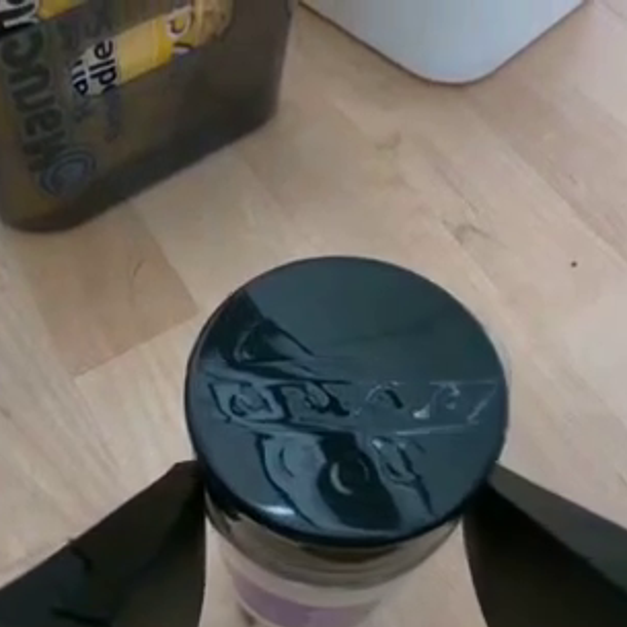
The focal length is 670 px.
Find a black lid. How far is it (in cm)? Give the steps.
Pixel: (344, 399)
Endpoints: (186, 401), (506, 401)
Size in pixels = 506 − 186 = 320 px
True size ≈ 4.3 cm
Distance = focal length × true size ÷ size in pixels = 670 × 4.3 ÷ 320 = 9.0 cm
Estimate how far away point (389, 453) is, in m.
0.085
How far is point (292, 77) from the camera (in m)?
0.277
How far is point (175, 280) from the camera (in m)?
0.231
